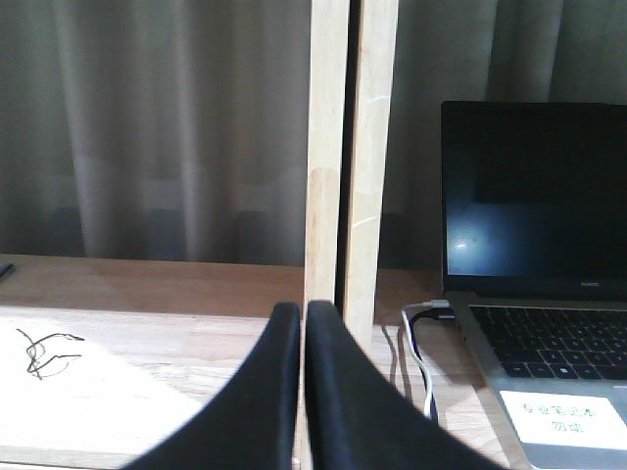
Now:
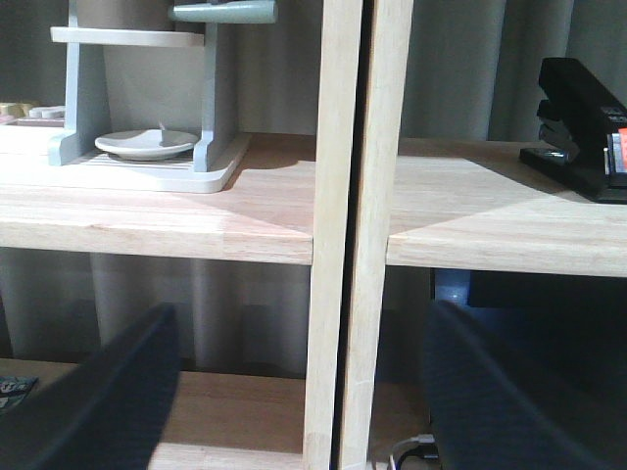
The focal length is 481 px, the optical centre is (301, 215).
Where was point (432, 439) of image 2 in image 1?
[447, 303]
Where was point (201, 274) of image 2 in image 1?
[191, 168]
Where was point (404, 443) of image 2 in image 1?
[416, 306]
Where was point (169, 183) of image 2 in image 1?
out of view
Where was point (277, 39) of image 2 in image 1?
out of view
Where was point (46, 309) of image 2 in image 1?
[26, 216]
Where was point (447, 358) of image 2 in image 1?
on the gripper
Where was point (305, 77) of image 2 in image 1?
out of view
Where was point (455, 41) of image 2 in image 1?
out of view
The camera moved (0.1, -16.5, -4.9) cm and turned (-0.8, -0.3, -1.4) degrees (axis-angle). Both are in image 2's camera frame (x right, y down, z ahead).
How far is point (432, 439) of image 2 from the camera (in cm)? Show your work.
Match in image 1: (447, 303)
Lens distortion: small
Without the rotation = (447, 303) rotated by (0.8, 0.3, 1.4) degrees = (447, 300)
Disparity in y = 300 − 439 = -139 px
Pixels from centre = 300 − 215 = 85 px
Depth = (focal length × move down − pixels from centre × move ahead) ÷ disparity = (481 × (-16.5) − 85 × (-4.9)) ÷ (-139) = (-7936.5 − (-416.5)) ÷ (-139) = -7520 ÷ (-139) = 54.1 cm
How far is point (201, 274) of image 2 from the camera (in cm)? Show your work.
Match in image 1: (191, 168)
Lens distortion: small
Without the rotation = (191, 168) rotated by (0.8, 0.3, 1.4) degrees = (195, 159)
Disparity in y = 159 − 274 = -115 px
Pixels from centre = 159 − 215 = -56 px
Depth = (focal length × move down − pixels from centre × move ahead) ÷ disparity = (481 × (-16.5) − (-56) × (-4.9)) ÷ (-115) = (-7936.5 − 274.4) ÷ (-115) = -8210.9 ÷ (-115) = 71.4 cm
